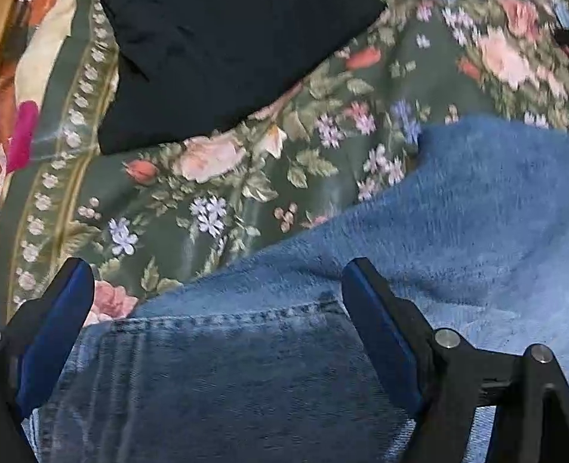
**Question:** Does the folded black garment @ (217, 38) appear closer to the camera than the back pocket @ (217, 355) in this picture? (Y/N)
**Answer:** N.

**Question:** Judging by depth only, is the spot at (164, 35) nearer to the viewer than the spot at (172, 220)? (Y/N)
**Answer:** N.

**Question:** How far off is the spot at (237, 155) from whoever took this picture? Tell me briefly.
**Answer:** It's 24.6cm away.

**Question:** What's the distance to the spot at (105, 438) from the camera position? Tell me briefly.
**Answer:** Maybe 13.3cm.

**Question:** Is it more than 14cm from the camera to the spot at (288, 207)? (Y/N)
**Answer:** Y.

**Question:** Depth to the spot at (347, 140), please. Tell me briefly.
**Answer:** Maybe 20.4cm.

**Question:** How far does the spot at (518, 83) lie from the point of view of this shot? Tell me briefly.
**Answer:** 22.0cm.

